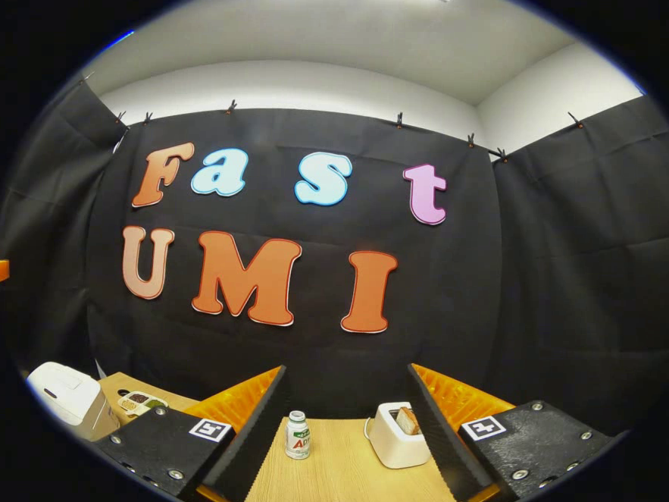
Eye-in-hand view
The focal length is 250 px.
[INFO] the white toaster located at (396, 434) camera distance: 0.377 meters
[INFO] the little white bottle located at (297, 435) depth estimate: 0.400 meters
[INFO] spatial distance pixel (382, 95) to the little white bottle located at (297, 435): 2.049 meters
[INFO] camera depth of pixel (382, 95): 1.395 meters
